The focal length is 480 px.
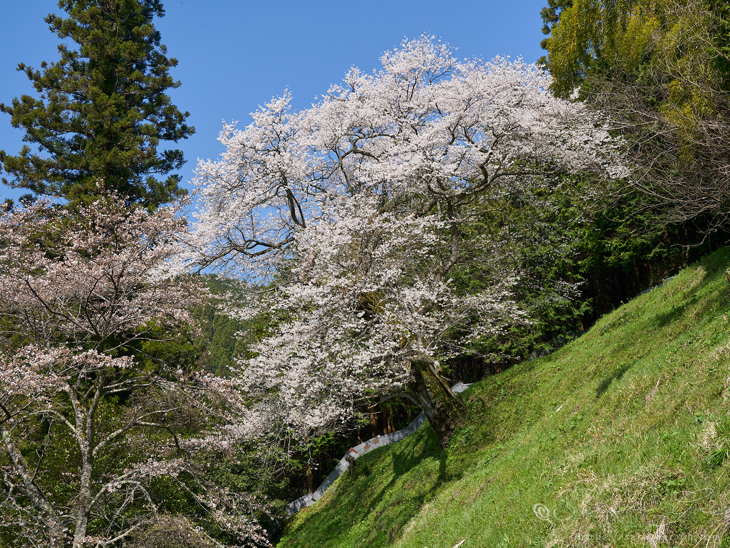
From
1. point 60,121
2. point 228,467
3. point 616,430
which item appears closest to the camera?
point 616,430

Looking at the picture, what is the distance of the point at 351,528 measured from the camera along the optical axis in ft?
41.2

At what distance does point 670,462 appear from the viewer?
4.78m

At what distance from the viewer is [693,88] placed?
798cm

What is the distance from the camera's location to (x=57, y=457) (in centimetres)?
1224

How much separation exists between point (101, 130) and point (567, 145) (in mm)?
19943

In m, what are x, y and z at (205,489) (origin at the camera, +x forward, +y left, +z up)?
(8.81, 2.91, -3.93)

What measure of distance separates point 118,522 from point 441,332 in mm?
9537

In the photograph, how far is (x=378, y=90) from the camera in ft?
45.9

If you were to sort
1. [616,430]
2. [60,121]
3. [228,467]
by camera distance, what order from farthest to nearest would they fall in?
[60,121], [228,467], [616,430]

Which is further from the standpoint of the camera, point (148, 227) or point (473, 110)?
point (473, 110)

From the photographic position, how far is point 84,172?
2188 cm

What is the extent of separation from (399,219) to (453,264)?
184 cm

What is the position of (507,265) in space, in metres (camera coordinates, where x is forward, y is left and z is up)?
(15.55, -4.55, 0.29)

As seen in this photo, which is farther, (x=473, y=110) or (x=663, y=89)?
(x=473, y=110)

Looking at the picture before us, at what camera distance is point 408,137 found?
1308 centimetres

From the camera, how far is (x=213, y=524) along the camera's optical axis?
1574 cm

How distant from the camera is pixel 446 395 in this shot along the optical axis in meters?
12.0

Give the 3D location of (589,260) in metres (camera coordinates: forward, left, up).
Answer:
(15.84, -7.29, 0.43)

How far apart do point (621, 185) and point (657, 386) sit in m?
8.09

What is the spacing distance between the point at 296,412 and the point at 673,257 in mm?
11749

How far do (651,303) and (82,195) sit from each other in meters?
20.6

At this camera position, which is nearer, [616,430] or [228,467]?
[616,430]
